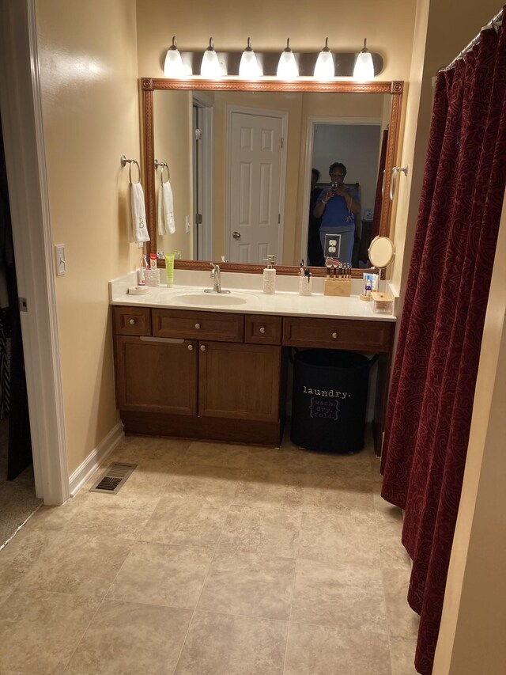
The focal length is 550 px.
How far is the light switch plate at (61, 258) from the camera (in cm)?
231.8
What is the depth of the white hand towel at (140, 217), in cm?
304.8
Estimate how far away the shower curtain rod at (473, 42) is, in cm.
141.2
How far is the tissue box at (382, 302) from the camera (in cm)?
281.1
